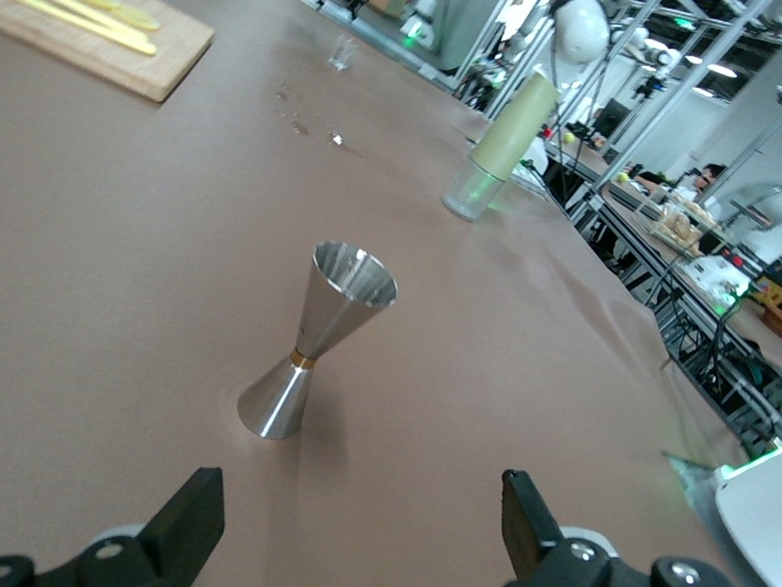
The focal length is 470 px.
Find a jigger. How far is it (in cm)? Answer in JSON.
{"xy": [351, 286], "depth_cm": 25.2}
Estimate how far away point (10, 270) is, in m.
0.271
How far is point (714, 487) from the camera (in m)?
0.527
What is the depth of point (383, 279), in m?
0.253
